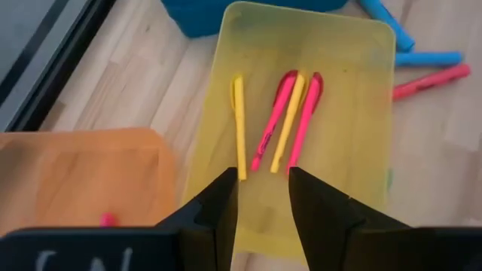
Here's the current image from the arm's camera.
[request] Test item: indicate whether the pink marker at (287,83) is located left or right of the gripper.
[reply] right
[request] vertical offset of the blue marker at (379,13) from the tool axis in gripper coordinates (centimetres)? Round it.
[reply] 10 centimetres up
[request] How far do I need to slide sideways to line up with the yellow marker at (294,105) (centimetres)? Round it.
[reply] 5 centimetres right
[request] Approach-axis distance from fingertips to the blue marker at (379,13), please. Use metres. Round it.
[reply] ~0.27 metres
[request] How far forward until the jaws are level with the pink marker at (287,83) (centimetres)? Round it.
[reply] ~21 centimetres
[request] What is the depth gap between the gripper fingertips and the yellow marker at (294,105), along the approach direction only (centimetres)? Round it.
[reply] ~20 centimetres
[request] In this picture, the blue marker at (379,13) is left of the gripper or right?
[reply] right
